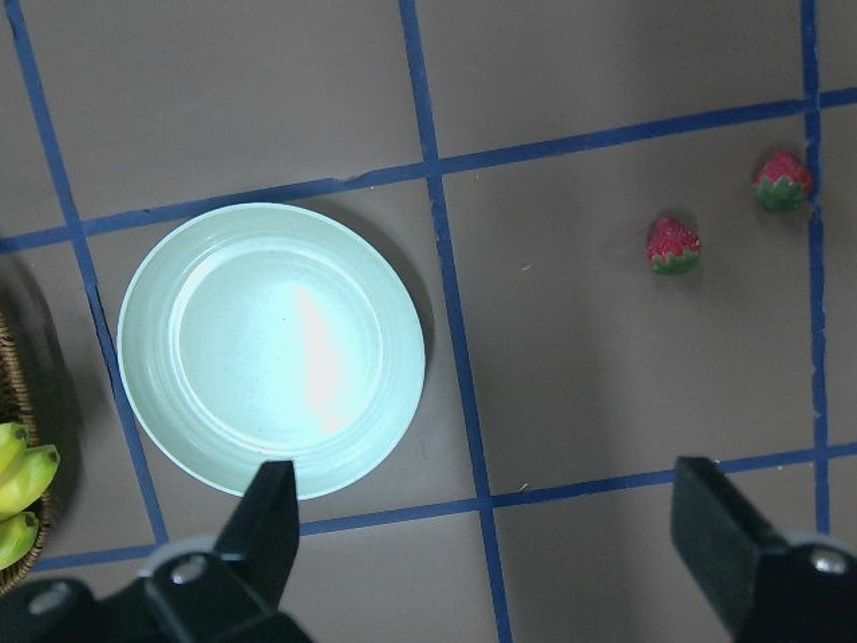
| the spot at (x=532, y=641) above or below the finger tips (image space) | below |
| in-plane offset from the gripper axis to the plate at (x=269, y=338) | 131mm left, 28mm down |
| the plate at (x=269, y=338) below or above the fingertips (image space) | above |
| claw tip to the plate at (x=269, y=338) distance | 291mm |
